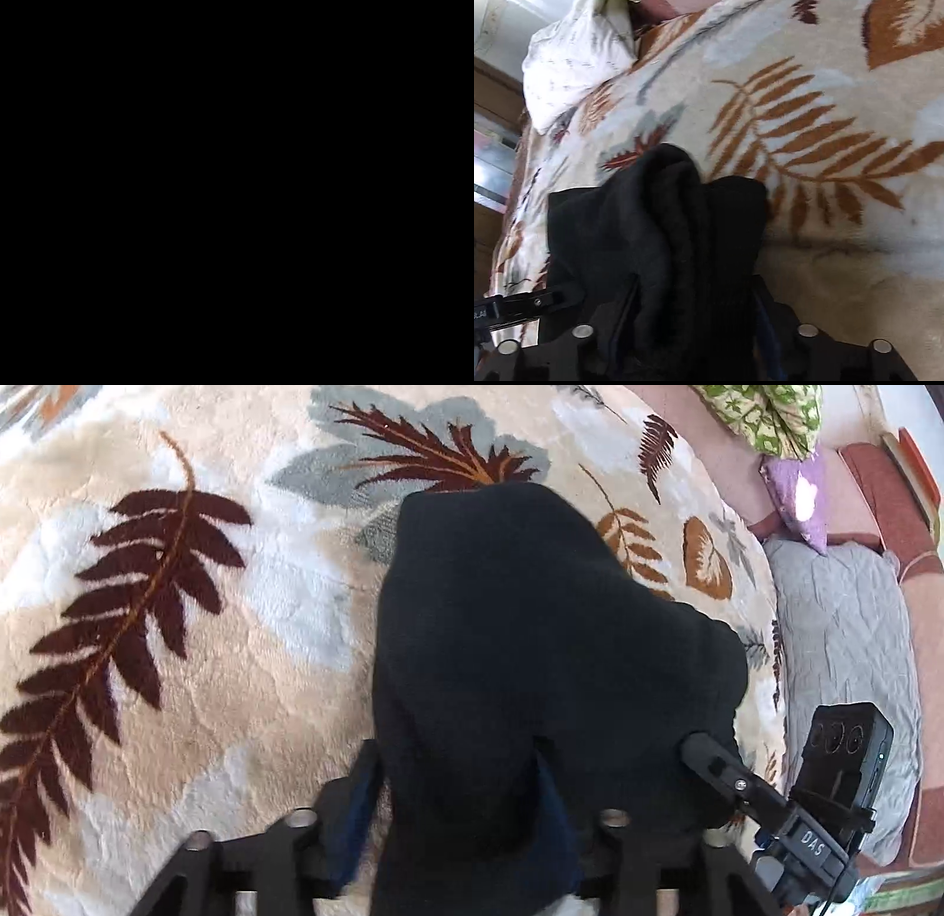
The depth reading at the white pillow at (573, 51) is 40.5 cm.
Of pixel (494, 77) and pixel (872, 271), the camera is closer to pixel (872, 271).
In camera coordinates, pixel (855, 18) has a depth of 16.0 cm.
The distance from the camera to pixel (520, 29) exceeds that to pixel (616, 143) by 43.5 cm.
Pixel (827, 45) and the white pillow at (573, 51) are 44.5 cm apart.
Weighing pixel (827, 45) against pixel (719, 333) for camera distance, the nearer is pixel (719, 333).
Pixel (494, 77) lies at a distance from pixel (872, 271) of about 139.1 cm.
